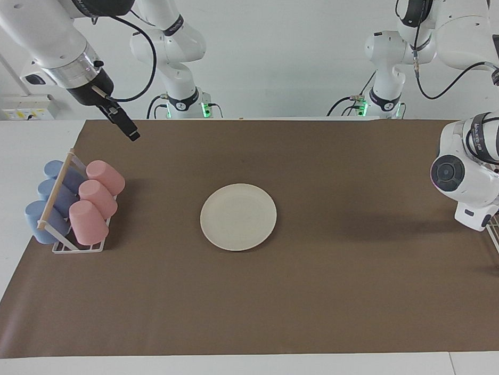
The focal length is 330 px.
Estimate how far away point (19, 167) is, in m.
1.088
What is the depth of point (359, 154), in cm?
116.0
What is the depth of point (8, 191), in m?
1.034
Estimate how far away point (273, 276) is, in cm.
89.7
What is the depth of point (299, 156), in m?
1.147
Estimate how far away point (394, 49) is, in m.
1.117
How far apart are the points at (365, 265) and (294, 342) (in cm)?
28.4
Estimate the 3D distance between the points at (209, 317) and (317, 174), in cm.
54.8
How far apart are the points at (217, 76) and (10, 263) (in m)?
1.281
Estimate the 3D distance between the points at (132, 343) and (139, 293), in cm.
12.1
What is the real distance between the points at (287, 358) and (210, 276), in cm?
29.0
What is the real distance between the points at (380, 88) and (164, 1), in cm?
80.5
